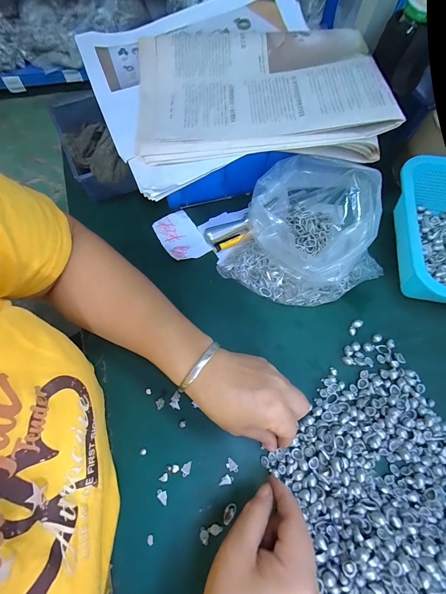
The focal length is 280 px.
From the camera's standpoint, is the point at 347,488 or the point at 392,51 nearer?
the point at 347,488

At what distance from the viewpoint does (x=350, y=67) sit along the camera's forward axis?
0.33 m

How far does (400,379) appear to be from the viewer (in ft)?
1.04

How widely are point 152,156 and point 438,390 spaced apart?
41.1 centimetres

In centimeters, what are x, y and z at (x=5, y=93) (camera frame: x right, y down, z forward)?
(-136.0, -127.6, 177.9)

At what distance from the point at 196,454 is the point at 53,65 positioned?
7.495 feet

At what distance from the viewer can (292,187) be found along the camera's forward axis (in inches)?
14.18

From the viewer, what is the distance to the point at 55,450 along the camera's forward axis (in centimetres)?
18.0

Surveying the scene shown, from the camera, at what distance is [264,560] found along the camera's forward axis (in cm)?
19.4

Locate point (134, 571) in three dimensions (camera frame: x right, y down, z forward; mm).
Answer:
(-77, 240, 248)

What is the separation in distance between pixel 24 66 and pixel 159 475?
95.58 inches

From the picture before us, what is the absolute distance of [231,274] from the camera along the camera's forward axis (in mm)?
359

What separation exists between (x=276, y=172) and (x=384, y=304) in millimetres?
211

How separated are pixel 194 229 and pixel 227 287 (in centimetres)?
9.5

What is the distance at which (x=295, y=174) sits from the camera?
13.70 inches

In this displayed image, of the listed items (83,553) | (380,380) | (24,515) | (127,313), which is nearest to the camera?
(24,515)

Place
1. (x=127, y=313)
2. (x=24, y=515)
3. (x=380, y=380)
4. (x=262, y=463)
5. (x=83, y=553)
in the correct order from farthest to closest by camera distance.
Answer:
(x=380, y=380)
(x=262, y=463)
(x=127, y=313)
(x=83, y=553)
(x=24, y=515)

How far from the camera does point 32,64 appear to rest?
5.643 ft

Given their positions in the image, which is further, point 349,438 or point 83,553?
point 349,438

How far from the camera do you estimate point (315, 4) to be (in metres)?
1.31

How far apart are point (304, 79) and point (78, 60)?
1896 millimetres

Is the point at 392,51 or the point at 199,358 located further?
the point at 392,51

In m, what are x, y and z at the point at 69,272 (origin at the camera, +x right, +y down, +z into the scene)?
(-0.135, -0.022, 0.250)
